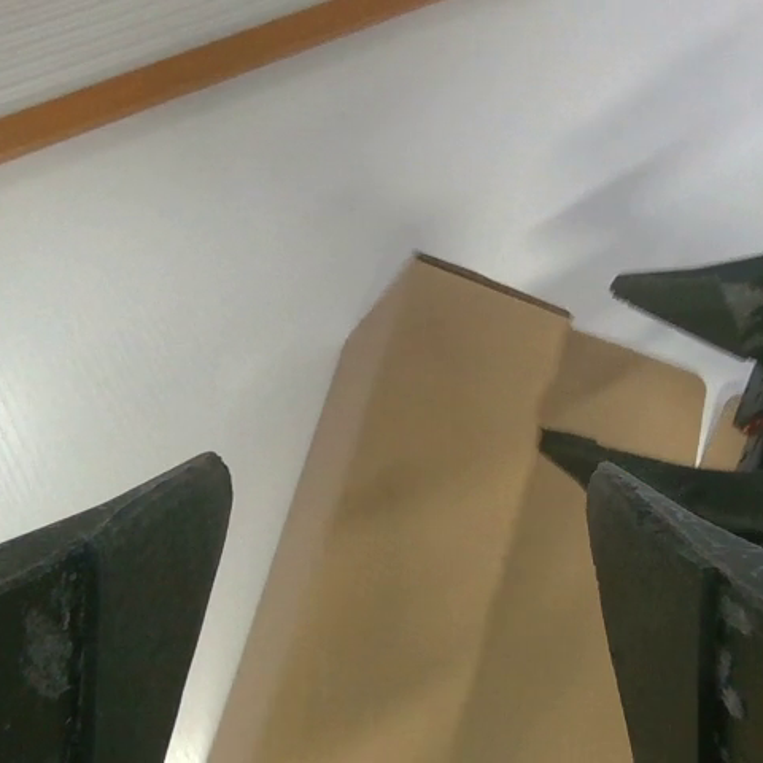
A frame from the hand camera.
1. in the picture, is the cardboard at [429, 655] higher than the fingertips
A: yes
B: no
B
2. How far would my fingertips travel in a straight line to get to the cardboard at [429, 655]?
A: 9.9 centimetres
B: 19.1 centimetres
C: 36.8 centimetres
A
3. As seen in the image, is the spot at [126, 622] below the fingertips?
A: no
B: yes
B
